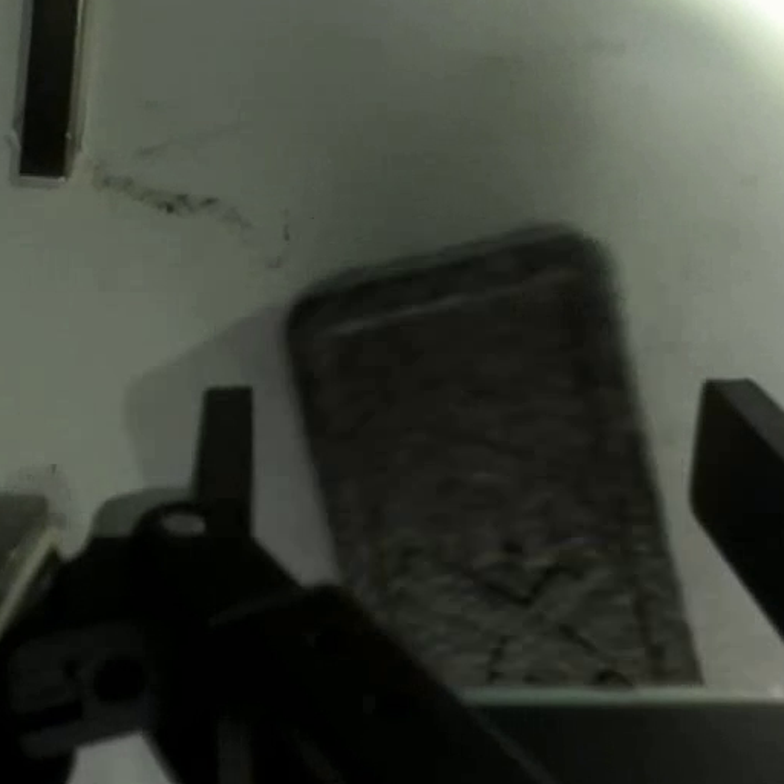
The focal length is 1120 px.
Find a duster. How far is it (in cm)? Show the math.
Location: (466, 346)
Edge pixels: (324, 517), (646, 447)
Size in pixels = √((646 − 324)² + (517 − 447)²) = 330 px
True size ≈ 6.0 cm
Depth = focal length × true size ÷ size in pixels = 1120 × 6.0 ÷ 330 = 20.4 cm
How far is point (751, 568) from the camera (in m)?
0.151
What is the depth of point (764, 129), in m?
0.202
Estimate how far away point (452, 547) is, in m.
0.205
